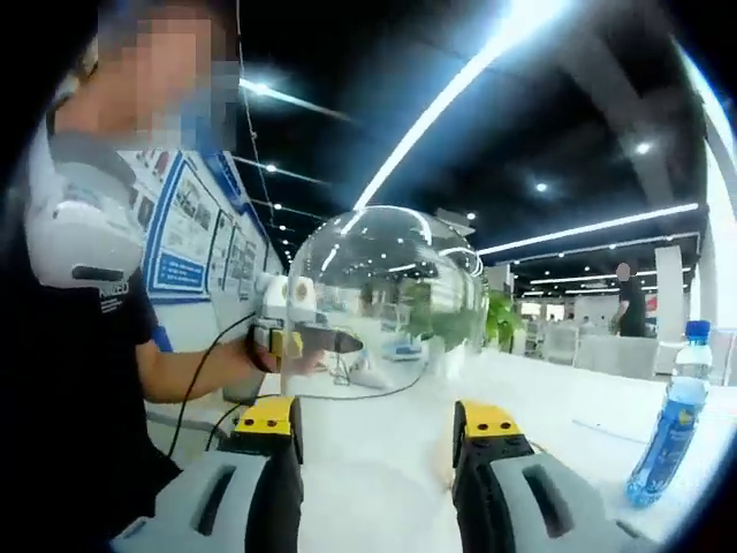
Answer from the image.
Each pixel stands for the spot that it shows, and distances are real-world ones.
the spot at (316, 78) to the spot at (207, 190) dist - 160 cm
d(the spot at (506, 233), the spot at (275, 159)) - 407 cm
nearer to lens (the spot at (506, 154) / the spot at (207, 190)) - The spot at (207, 190)
the spot at (275, 159) range from camera - 300 cm
farther target (the spot at (268, 113), the spot at (506, 233)) - The spot at (506, 233)
the spot at (506, 154) → the spot at (281, 201) length - 387 cm
